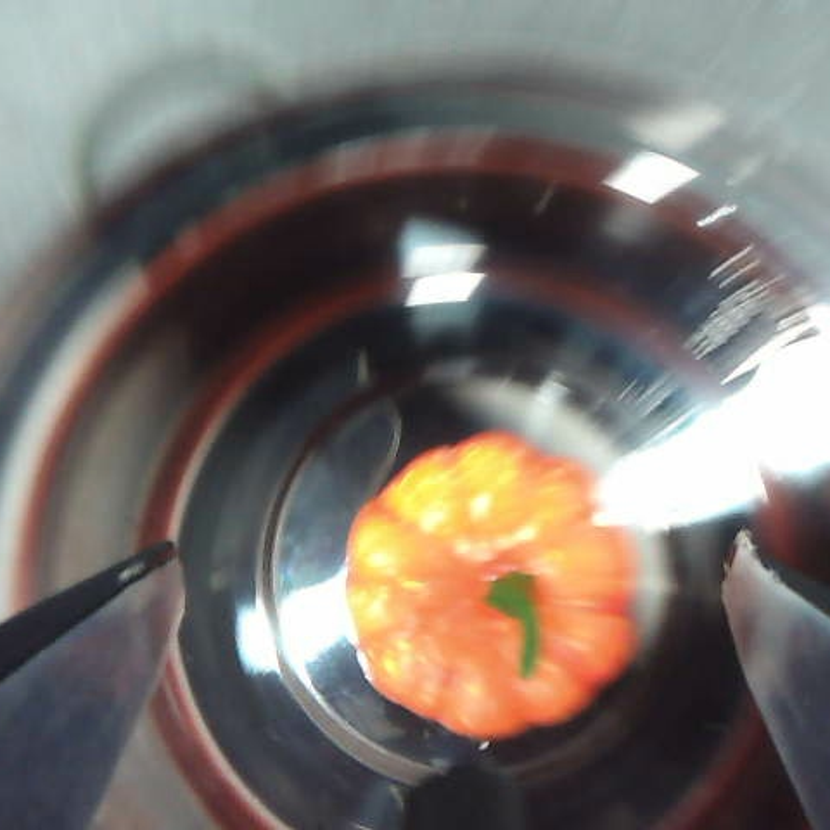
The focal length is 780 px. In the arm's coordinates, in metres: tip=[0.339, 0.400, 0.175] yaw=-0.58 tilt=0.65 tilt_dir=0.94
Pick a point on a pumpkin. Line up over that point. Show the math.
Pumpkin: pixel (491, 583)
Going straight down, the gripper lands at: (443, 584)
Gap right in the picture: about 0.012 m
Gap up in the picture: about 0.000 m
Picture right, in the arm's axes = (cos(yaw), sin(yaw)) = (cos(-0.58), sin(-0.58)) = (0.836, -0.548)
Picture up, in the arm's axes = (-sin(yaw), cos(yaw)) = (0.548, 0.836)
Move = gap right * picture right + gap up * picture up = 0.012 * (0.836, -0.548) + 0.000 * (0.548, 0.836) = (0.010, -0.007) m
Target = tip + move = (0.339, 0.400) + (0.010, -0.007) = (0.349, 0.393) m
Distance to move = sqrt(0.010^2 + (-0.007)^2) = 0.012 m
Lined up before moving (within 0.02 m)? 0.012 < 0.02, so yes
